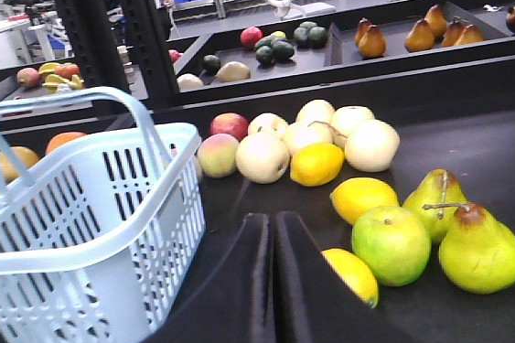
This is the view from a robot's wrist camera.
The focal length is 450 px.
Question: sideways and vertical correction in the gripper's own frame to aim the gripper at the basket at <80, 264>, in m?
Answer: You'd move 0.149 metres left and 0.159 metres down.

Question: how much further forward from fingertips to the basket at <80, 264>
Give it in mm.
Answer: Looks like 206 millimetres.

